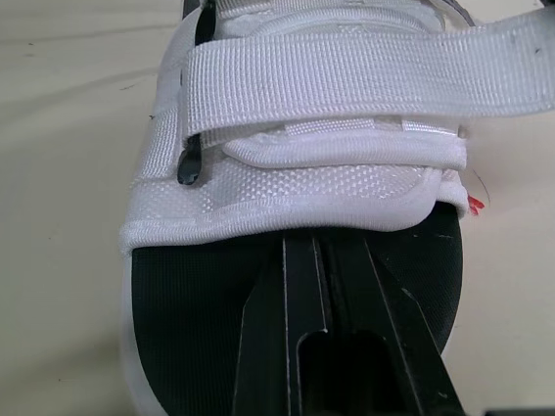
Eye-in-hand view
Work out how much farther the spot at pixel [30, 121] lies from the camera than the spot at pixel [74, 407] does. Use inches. 2.3 inches
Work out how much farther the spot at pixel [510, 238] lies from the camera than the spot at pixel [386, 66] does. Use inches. 1.5 inches
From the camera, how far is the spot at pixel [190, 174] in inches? 3.4 inches
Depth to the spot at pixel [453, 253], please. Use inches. 3.6 inches
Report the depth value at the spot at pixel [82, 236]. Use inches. 4.3 inches
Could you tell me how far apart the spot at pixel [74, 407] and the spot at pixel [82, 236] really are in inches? 1.8 inches
